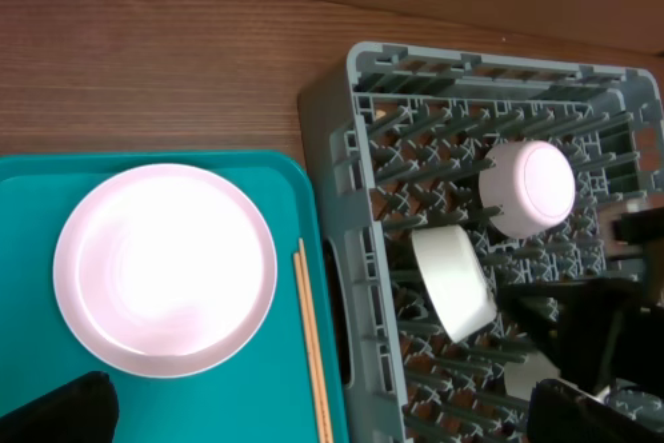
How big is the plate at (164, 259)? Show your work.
Real size ≈ 18.6 cm
Opposite edges: (54, 270), (275, 270)
Size in pixels = 275 - 54 = 221 px
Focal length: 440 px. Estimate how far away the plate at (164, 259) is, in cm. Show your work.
Depth = focal length · real size / size in pixels = 440 · 18.6 / 221 = 37.0 cm
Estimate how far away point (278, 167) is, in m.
0.447
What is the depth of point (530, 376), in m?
0.480
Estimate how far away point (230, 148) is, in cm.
43.6
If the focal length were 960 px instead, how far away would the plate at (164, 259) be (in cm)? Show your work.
Depth = focal length · real size / size in pixels = 960 · 18.6 / 221 = 80.8 cm
